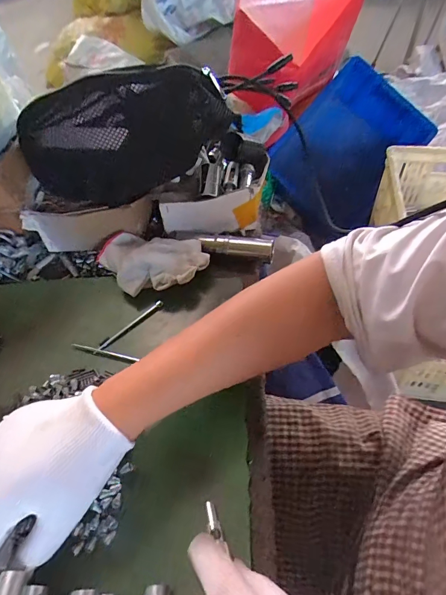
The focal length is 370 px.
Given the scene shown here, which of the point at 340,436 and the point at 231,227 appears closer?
the point at 340,436

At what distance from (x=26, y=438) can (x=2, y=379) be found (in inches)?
5.60

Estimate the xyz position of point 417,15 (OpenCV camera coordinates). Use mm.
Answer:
(1057, -1524, 2027)

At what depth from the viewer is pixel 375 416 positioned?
477 millimetres

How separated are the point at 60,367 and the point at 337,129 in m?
0.942

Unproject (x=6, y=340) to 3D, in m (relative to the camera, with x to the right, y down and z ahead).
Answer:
(-0.232, 0.046, 0.401)

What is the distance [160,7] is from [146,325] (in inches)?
70.30

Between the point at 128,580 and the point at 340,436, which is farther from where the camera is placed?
the point at 340,436

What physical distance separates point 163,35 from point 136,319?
1675 millimetres

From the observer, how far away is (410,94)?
1192 millimetres

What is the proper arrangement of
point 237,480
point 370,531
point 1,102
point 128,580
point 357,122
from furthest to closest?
point 357,122 > point 1,102 > point 370,531 > point 237,480 > point 128,580

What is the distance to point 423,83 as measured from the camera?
1.163 meters

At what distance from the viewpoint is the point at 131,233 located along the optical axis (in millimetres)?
461

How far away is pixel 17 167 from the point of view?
17.93 inches

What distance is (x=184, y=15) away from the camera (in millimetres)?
1598

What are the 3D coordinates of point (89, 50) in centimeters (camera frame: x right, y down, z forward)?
(-49.2, -90.9, 137.8)

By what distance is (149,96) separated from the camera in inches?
16.88

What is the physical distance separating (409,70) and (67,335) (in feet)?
5.679

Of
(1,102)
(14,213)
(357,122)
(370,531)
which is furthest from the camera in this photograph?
(357,122)

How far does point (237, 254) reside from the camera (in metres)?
0.453

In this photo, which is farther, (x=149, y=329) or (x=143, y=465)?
(x=149, y=329)

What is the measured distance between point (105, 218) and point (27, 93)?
1.008 meters

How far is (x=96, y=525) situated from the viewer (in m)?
0.288
